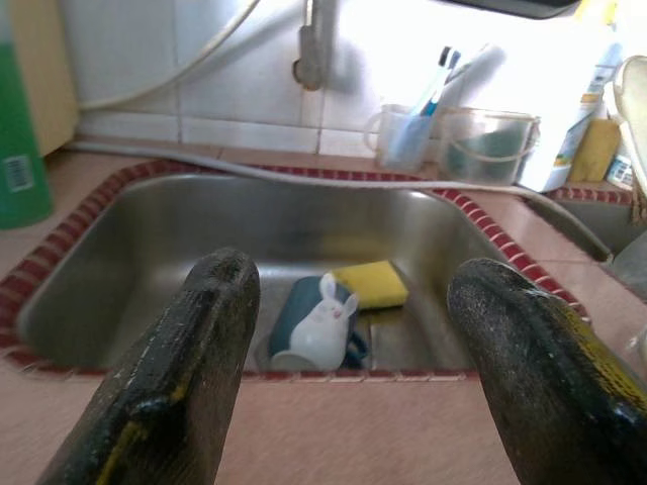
How much is the distance from the surface at (38, 293) to the surface at (268, 59)? Reply in plain English.

The estimated distance from the surface at (268, 59) to the surface at (38, 293) is 37.3 cm.

camera to the surface at (177, 43) distance pls
Reply in plain English.

The estimated depth of the surface at (177, 43) from the camera is 48.4 cm.

Of the two, the surface at (38, 293) and the surface at (268, 59), which one is farther back? Reply in plain English.

Between the surface at (268, 59) and the surface at (38, 293), the one that lies farther from the camera is the surface at (268, 59).

the surface at (169, 161) or the surface at (17, 177) nearer to camera
Reply in plain English.

The surface at (169, 161) and the surface at (17, 177) differ in depth, and the closer of them is the surface at (17, 177).

In this photo, does the surface at (118, 203) lie less than 92 cm from the point the shot was taken from? Write 1 for yes and 0 for no.

1

Camera-to-surface at (247, 416) range? Reply in plain English.

The z-distance from the camera to the surface at (247, 416) is 19.6 cm.

Not the pixel distance, the real one: how far is the surface at (17, 177) from the surface at (177, 43)? Reply in plain English.

The 3D distance between the surface at (17, 177) and the surface at (177, 43) comes to 26.8 cm.

